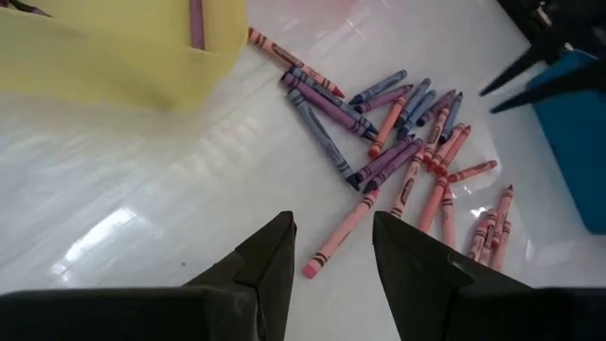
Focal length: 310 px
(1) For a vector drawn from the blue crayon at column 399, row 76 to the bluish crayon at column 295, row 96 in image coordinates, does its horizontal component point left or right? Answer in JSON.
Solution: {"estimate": "left"}
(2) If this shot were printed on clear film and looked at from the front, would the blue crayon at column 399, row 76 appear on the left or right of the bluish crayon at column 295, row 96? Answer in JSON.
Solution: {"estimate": "right"}
